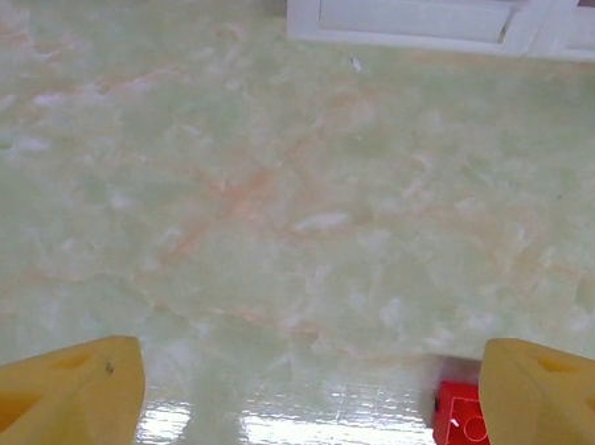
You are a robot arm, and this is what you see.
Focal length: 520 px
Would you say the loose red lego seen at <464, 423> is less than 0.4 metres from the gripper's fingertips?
yes

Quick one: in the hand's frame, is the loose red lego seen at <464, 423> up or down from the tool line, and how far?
down 0.170 metres

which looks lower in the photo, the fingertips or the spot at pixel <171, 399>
the spot at pixel <171, 399>

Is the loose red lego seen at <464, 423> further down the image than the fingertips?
yes

